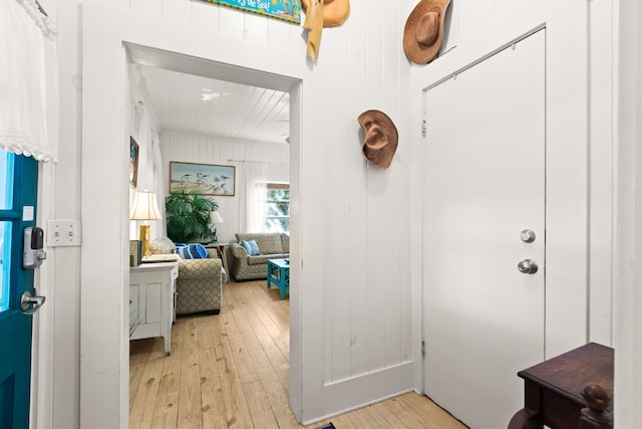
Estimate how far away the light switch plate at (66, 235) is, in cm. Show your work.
Opposite edges: (46, 234), (81, 234)
True size ≈ 14.5 cm
Size in pixels = 81 - 46 = 35 px
Focal length ≈ 300 px
Depth = focal length × true size / size in pixels = 300 × 14.5 / 35 = 124.3 cm
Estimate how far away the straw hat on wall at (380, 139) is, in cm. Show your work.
Opposite edges: (375, 109), (384, 169)
True size ≈ 37.4 cm
Size in pixels = √((384 - 375)² + (169 - 109)²) = 61 px
Depth = focal length × true size / size in pixels = 300 × 37.4 / 61 = 183.9 cm
